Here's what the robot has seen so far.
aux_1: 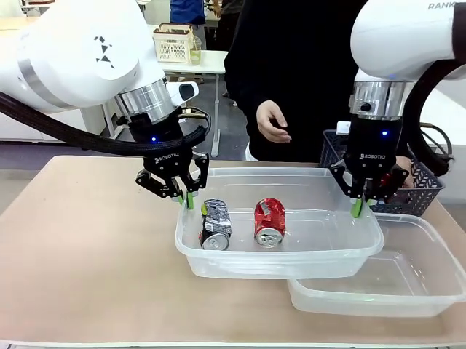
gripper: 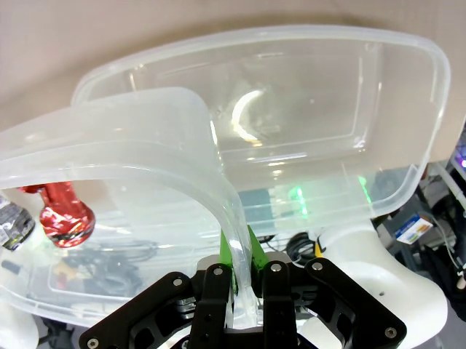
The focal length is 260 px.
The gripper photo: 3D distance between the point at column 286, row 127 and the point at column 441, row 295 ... 34 cm.
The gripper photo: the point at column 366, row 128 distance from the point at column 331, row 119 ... 6 cm.
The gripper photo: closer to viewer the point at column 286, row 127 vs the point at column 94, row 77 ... The point at column 94, row 77.
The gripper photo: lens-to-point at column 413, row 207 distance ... 124 cm.
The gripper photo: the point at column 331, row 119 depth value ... 31 cm.
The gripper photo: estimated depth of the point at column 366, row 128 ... 32 cm.
